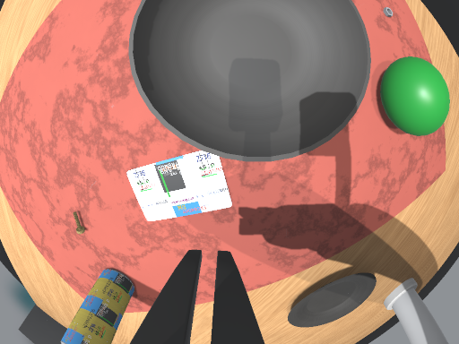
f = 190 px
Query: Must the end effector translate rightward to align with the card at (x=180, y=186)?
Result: no
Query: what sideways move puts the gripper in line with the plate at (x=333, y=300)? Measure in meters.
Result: right by 0.172 m
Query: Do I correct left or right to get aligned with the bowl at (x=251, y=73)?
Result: right
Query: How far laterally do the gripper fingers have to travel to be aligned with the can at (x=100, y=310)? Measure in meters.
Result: left by 0.134 m
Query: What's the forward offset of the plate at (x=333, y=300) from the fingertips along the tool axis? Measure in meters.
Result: approx. 0.060 m
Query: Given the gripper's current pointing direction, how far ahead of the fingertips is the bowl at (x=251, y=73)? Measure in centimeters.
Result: approx. 6.1 cm
